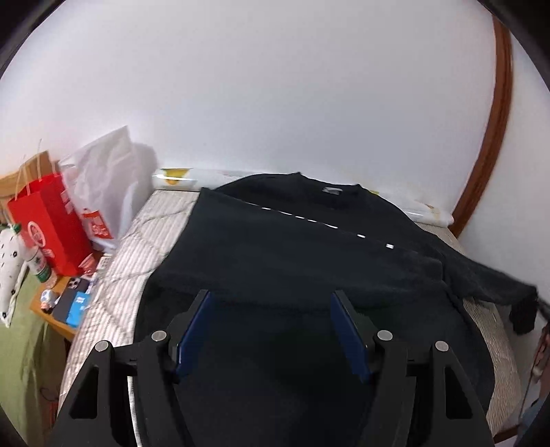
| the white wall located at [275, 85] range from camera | 36.6 cm. |
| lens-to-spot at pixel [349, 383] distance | 18.6 cm. |
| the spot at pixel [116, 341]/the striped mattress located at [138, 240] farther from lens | The striped mattress located at [138, 240]. |
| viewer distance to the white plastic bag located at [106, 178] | 34.8 cm. |
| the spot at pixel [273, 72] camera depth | 34.5 cm. |
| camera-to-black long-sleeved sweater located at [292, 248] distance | 34.5 cm. |
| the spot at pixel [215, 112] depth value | 39.7 cm. |
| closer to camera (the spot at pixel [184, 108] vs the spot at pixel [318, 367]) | The spot at pixel [318, 367]. |
